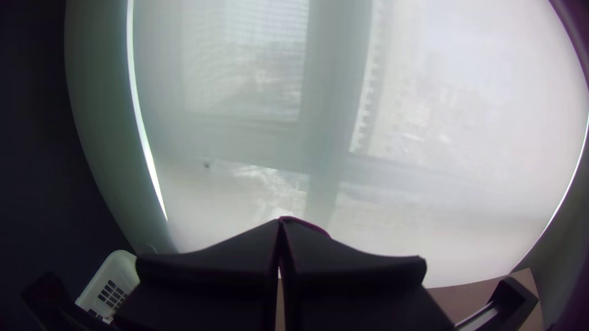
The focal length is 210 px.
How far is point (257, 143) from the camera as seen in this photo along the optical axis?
495 mm

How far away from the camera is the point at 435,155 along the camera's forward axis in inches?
16.76

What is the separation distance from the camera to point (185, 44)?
399 mm

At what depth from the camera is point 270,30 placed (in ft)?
1.175

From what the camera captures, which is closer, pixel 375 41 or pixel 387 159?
pixel 375 41

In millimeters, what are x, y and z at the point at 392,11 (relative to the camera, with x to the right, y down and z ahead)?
(223, -311, 284)

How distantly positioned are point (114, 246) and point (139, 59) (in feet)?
3.925

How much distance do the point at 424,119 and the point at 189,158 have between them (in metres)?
0.613

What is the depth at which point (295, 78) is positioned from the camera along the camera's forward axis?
40.2 cm

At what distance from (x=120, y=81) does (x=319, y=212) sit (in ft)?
2.414

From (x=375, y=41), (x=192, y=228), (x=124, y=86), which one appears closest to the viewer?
(x=375, y=41)

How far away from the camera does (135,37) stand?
1.321ft

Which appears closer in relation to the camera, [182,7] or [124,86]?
[182,7]

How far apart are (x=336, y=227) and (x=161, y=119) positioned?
1.946ft

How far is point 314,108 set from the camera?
0.428 metres

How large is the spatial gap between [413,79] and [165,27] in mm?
586

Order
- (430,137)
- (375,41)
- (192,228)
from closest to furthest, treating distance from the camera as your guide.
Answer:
(375,41) < (430,137) < (192,228)

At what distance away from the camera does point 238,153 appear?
0.519 m

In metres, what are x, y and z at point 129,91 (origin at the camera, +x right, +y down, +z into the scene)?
(-0.462, -0.240, 0.497)

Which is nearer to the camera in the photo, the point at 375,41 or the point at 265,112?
the point at 375,41

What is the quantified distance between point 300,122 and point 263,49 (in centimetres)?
17.6

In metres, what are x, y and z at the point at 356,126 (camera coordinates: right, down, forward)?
(0.166, -0.093, 0.432)

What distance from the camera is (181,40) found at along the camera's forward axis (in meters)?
0.395
